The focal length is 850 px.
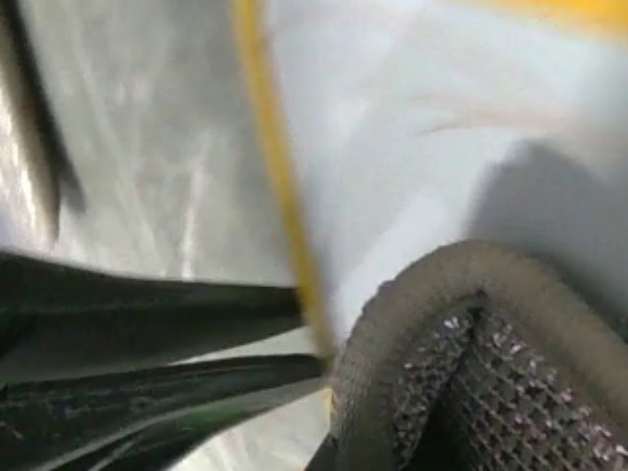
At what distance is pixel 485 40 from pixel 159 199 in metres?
0.150

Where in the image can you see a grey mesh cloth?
(530, 403)

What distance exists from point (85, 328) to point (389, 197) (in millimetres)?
63

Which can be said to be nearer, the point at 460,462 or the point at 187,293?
the point at 460,462

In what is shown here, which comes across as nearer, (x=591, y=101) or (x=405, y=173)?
(x=591, y=101)

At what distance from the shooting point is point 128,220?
27.3 centimetres

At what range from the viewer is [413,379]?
107mm

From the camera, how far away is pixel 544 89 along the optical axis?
8.8 cm

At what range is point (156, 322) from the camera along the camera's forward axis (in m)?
0.163

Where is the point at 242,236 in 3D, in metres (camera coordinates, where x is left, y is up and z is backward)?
(0.015, -0.001, -0.190)

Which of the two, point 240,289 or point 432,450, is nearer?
point 432,450

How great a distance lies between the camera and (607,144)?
0.083 m

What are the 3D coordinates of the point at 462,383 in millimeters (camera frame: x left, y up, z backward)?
(-19, -19, -109)

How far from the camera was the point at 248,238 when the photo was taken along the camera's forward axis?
186 mm

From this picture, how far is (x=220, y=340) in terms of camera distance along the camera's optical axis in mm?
176

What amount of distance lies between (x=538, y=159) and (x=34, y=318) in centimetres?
9.5

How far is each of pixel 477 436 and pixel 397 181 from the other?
0.124 feet

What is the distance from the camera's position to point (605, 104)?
0.081m
